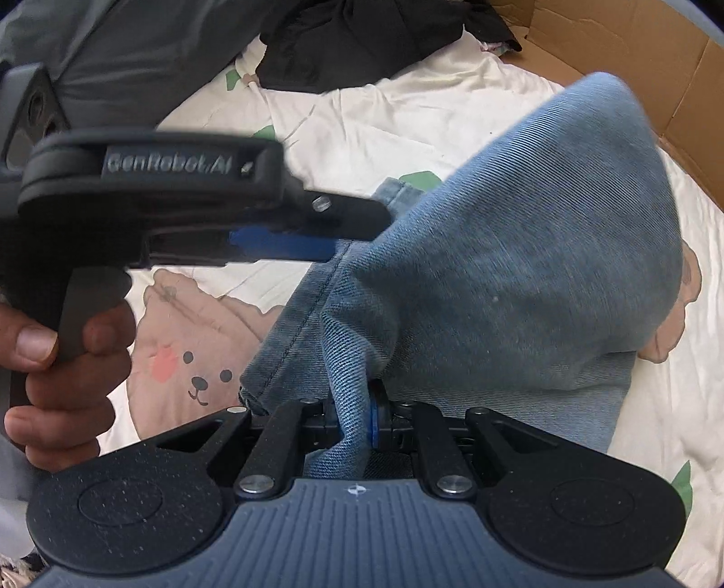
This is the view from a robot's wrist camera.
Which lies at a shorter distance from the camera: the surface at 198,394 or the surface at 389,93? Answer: The surface at 198,394
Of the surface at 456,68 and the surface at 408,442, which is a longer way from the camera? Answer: The surface at 456,68
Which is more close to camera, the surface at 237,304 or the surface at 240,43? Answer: The surface at 237,304
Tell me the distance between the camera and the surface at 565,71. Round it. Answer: 37 cm
